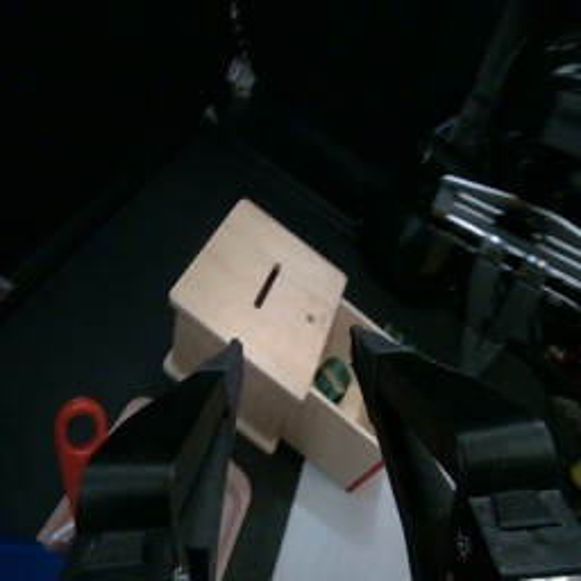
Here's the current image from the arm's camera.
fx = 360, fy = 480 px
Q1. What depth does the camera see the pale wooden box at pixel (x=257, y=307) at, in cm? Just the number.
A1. 38.3

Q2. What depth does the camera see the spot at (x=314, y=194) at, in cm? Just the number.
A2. 68.0

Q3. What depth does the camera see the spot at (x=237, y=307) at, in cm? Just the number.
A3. 36.7

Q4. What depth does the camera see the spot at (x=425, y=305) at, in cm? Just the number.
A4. 65.8

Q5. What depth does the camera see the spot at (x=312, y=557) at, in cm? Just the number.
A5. 37.5

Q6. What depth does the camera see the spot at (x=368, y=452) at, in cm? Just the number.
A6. 37.0

